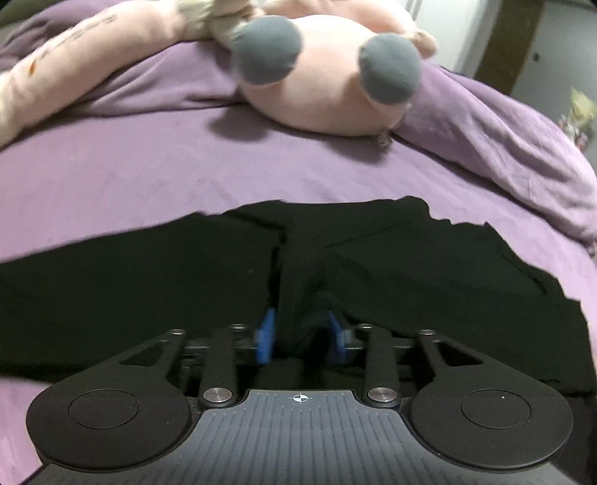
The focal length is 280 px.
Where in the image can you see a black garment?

(149, 291)

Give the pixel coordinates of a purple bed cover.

(149, 168)

